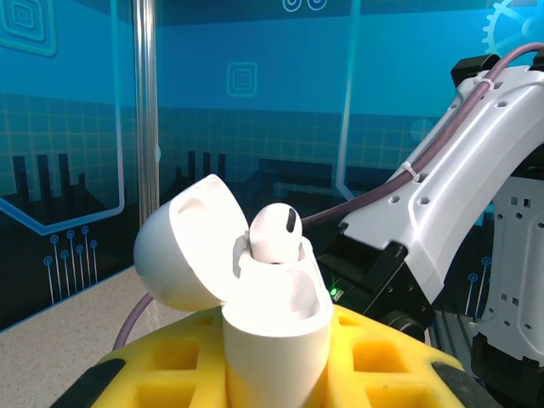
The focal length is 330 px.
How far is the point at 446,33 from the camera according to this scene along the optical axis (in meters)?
0.612

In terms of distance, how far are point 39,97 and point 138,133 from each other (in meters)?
0.254

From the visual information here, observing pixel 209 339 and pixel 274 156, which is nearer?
pixel 209 339

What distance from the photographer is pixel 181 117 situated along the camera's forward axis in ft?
2.726

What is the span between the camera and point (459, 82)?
0.901ft

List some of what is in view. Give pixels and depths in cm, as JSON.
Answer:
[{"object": "white charging case", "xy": [276, 327], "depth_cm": 5.6}]

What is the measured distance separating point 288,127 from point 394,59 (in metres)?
0.253

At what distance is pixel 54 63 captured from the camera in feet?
2.056

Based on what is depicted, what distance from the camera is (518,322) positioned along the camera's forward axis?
12.86 inches

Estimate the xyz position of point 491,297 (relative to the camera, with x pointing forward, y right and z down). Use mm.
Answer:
(345, 231, 99)

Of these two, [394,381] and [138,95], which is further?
[138,95]

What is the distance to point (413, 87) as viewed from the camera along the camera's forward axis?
64.8 centimetres

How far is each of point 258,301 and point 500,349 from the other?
404 millimetres

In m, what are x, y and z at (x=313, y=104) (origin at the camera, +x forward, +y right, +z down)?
(0.719, 0.090, -0.216)

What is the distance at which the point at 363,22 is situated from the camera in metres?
0.656

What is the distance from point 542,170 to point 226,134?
63.6 centimetres

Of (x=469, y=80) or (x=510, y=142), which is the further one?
(x=469, y=80)

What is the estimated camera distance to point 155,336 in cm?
7.1
